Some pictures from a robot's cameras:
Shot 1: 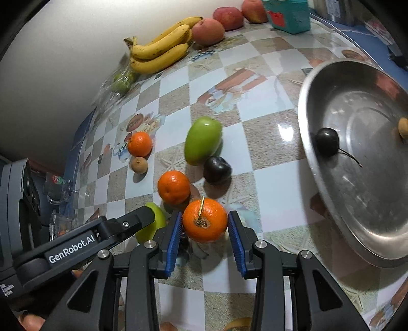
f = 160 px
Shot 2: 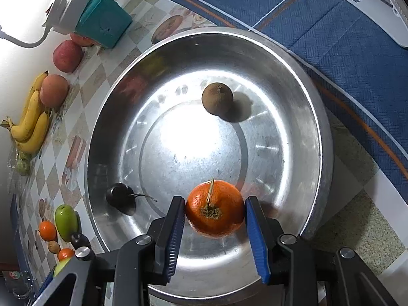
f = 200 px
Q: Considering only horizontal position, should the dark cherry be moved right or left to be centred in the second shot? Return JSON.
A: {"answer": "right"}
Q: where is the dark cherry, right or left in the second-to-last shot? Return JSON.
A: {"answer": "right"}
